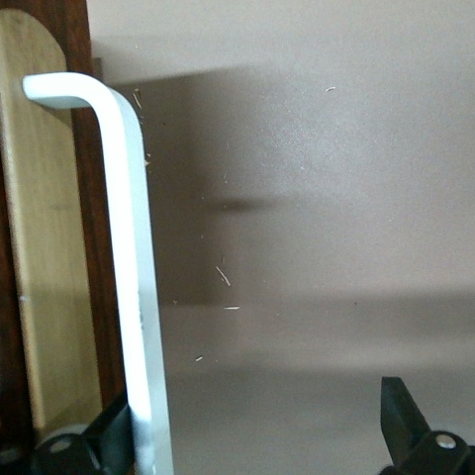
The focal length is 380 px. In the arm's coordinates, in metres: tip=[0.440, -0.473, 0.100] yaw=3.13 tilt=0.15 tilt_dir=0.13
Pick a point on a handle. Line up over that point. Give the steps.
Handle: pixel (55, 89)
Spot straight below the gripper: (300, 313)
Offset right in the image ≈ -0.061 m
Offset up in the image ≈ 0.117 m
Image right, in the arm's axes = (cos(yaw), sin(yaw)) = (cos(3.13), sin(3.13)) = (-1.000, 0.012)
Image up, in the arm's axes = (-sin(yaw), cos(yaw)) = (-0.012, -1.000)
Move = offset right · image right + offset up · image up = -0.061 · (-1.000, 0.012) + 0.117 · (-0.012, -1.000) = (0.060, -0.118) m
New position = tip + move = (0.440, -0.473) + (0.060, -0.118) = (0.500, -0.591) m
Distance to move = √(0.060² + (-0.118)²) = 0.132 m
Lined up already (within 0.02 m)? 0.132 ≥ 0.02, so no
